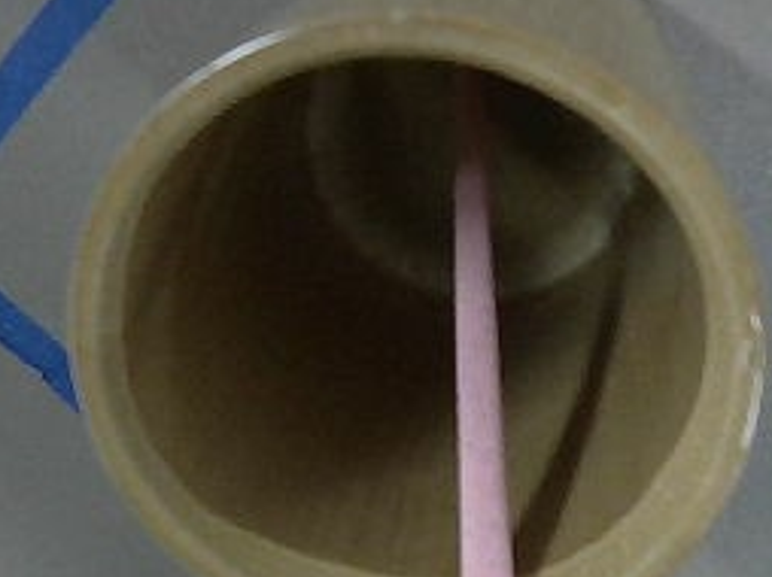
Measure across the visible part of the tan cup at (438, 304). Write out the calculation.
Real span ≈ 8.3 cm
Edges: (97, 448), (719, 186)
Span in pixels = √((719 − 97)² + (448 − 186)²) = 675 px
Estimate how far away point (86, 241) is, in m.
0.171
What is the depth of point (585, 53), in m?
0.156
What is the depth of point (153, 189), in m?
0.173
